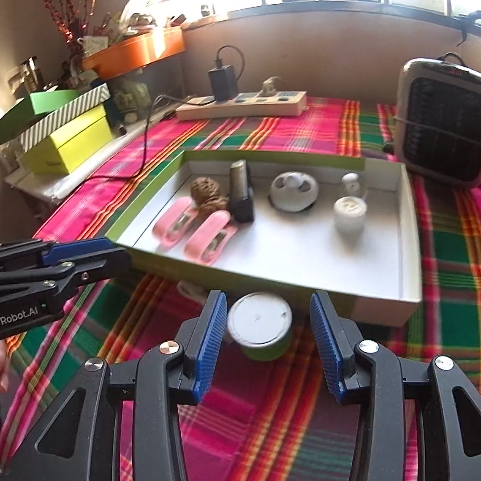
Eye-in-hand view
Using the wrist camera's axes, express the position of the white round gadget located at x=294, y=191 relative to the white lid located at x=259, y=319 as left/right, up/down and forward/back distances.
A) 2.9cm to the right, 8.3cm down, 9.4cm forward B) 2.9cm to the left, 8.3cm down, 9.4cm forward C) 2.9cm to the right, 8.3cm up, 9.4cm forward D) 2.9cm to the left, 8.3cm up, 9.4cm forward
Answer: C) 2.9cm to the right, 8.3cm up, 9.4cm forward
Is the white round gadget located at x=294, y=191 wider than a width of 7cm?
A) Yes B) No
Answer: B) No
